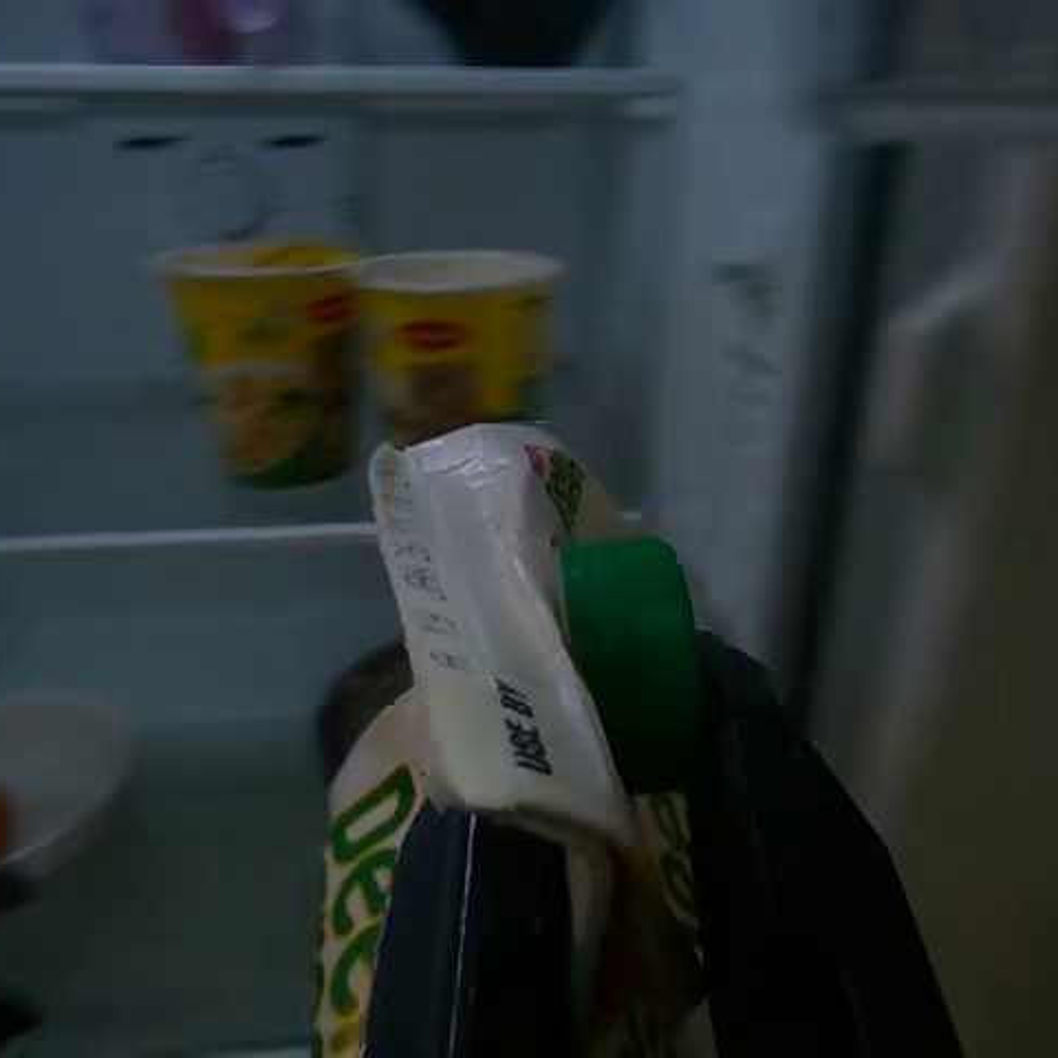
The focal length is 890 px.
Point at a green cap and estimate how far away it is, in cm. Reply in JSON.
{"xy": [629, 655], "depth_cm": 8.6}
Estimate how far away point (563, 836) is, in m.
0.067
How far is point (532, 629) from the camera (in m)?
0.081
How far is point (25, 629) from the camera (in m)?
0.638
